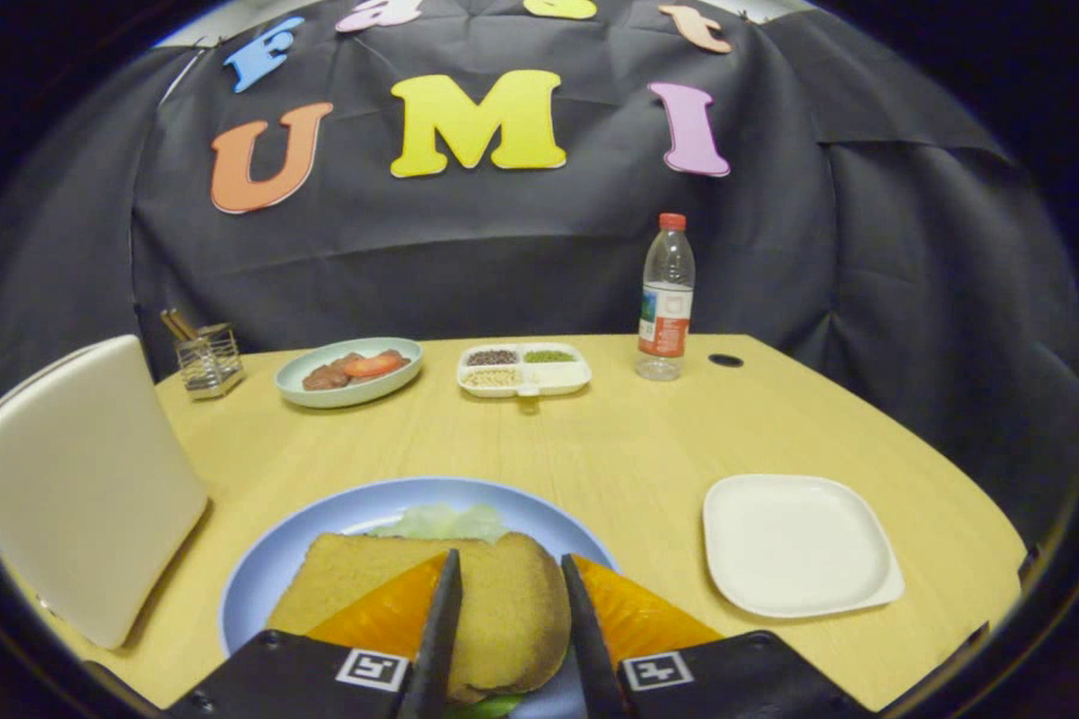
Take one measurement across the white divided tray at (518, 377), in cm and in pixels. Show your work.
Physical size ~ 16.8 cm
Edge pixels: (457, 372), (588, 367)
Apparent size = sqrt((588 - 457)**2 + (372 - 367)**2) = 131 px
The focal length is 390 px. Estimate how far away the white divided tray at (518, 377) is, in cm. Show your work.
Depth = focal length * physical size / apparent size = 390 * 16.8 / 131 = 50.0 cm
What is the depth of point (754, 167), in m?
0.625
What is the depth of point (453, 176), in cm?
63.8
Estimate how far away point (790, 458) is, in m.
0.291
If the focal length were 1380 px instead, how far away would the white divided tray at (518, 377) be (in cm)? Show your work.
Depth = focal length * physical size / apparent size = 1380 * 16.8 / 131 = 177.0 cm
